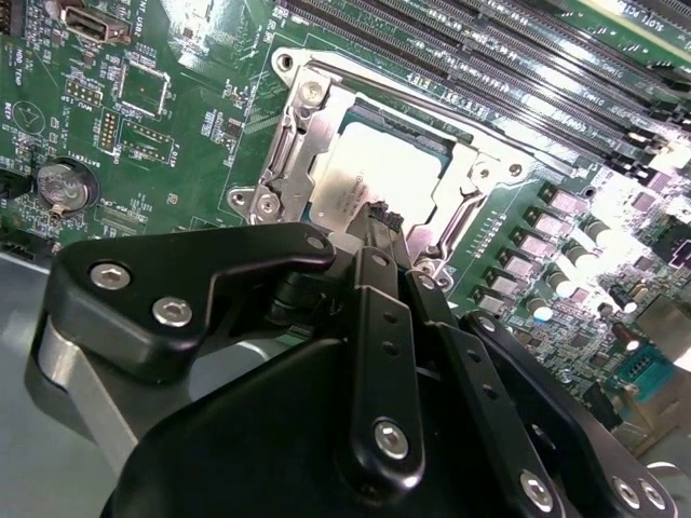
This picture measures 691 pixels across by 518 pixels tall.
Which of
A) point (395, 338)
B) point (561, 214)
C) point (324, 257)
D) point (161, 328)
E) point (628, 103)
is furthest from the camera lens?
point (561, 214)

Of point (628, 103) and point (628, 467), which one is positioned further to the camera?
point (628, 103)

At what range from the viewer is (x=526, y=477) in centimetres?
6.7

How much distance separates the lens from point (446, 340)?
3.92 inches

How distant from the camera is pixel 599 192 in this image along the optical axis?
16.7cm

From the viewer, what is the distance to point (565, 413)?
0.096 metres

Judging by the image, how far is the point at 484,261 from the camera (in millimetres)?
183

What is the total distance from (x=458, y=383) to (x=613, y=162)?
0.119 m

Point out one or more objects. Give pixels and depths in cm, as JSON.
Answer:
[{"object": "cpu cover", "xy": [298, 140], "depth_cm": 15.6}]

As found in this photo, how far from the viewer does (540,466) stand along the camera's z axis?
0.237 feet

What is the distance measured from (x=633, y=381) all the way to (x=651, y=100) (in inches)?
5.19

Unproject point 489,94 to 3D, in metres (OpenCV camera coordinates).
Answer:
(0.051, -0.057, 0.149)

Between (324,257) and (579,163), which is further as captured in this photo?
(579,163)

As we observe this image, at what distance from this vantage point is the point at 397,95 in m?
0.150

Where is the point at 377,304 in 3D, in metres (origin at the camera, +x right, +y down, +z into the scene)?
(0.008, 0.011, 0.098)

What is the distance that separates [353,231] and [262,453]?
0.103 m

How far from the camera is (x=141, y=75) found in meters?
0.154

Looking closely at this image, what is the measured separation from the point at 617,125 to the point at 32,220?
9.35 inches
